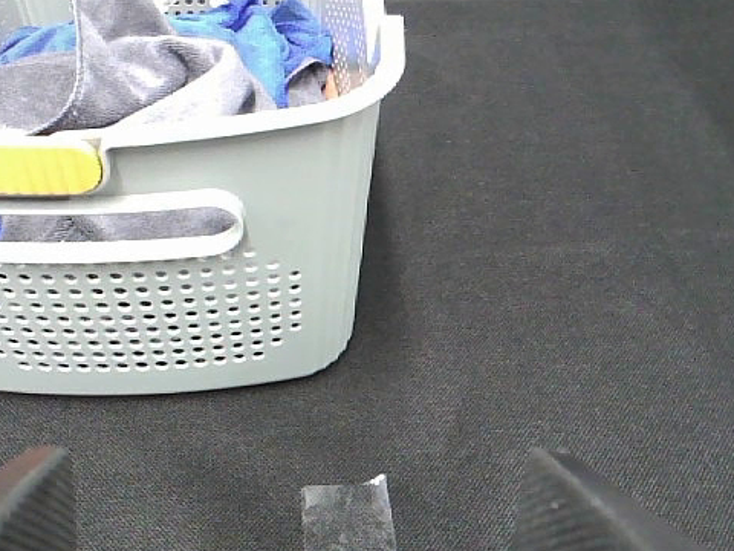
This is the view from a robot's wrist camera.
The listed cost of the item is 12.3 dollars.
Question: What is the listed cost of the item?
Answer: 12.3 dollars

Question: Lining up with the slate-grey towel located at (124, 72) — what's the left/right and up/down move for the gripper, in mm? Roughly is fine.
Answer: left: 93 mm / up: 43 mm

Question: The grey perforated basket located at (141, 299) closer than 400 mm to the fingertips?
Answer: yes

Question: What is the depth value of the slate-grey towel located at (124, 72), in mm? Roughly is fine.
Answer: 430 mm

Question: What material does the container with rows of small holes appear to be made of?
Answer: Moulded plastic

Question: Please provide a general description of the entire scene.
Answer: A light grey basket with perforated sides and a yellow handle piece stands on a dark, textured surface, holding grey and blue cloths. The right side of the surface is empty. Dark ridged gripper fingers appear at the lower corners, with a small shiny grey patch between them.

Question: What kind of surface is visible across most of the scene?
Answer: It is a dark, black or charcoal surface with a woven, fabric-like texture.

